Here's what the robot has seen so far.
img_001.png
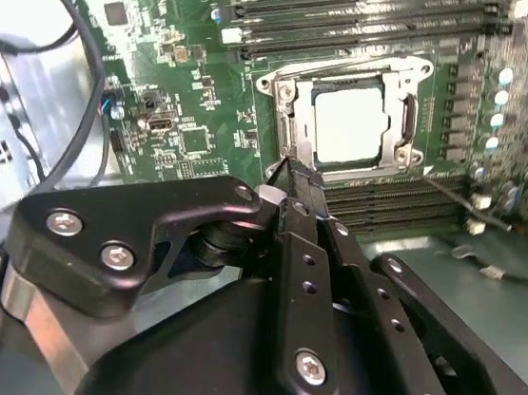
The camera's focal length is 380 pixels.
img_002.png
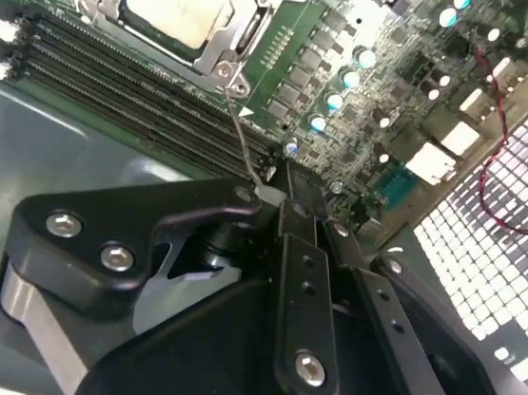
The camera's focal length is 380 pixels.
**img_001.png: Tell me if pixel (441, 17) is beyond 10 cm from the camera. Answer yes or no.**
yes

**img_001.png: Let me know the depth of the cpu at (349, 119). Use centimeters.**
about 22.3 cm

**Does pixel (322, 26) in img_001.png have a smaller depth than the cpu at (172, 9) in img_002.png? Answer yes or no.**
no

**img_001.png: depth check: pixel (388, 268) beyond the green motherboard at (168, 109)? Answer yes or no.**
no

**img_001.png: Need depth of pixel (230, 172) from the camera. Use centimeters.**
about 24.5 cm

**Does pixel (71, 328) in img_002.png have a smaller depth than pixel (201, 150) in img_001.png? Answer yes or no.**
yes

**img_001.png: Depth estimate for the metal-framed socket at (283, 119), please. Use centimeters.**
about 22.4 cm

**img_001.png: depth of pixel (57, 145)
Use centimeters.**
about 24.7 cm

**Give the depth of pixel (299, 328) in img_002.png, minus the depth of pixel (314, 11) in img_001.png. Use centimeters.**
-12.9 cm

